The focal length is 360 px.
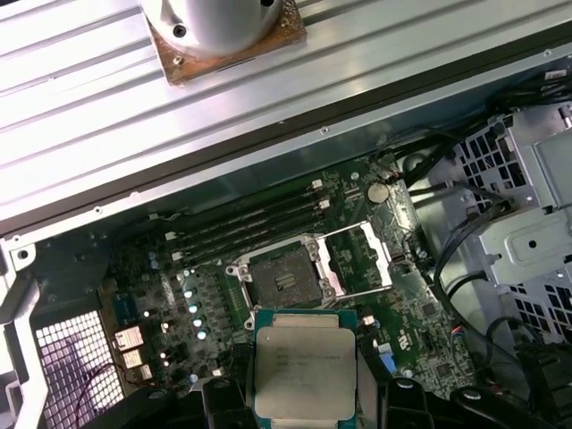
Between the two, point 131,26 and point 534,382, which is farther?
point 131,26

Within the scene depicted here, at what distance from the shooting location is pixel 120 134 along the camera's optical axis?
37.8 cm

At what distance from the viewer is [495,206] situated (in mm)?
281

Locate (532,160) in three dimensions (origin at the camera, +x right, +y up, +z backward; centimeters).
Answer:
(19.0, 4.4, -26.9)

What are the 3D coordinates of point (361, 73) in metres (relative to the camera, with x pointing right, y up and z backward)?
(0.082, 0.154, -0.376)

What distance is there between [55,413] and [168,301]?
0.132m

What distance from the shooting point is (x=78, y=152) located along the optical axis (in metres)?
0.376

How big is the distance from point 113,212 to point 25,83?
29.3 cm

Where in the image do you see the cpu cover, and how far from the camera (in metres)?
[382,257], 0.300 metres

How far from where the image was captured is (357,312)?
0.329 meters

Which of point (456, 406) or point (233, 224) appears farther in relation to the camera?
point (233, 224)

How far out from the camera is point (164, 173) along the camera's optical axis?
0.203 metres

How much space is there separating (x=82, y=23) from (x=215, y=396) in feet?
1.446

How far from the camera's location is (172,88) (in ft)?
1.251

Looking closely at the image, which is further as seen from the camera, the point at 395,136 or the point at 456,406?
the point at 395,136

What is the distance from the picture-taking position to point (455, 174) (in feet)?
1.198

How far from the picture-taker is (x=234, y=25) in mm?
337

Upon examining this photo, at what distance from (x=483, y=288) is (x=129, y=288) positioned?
13.90 inches
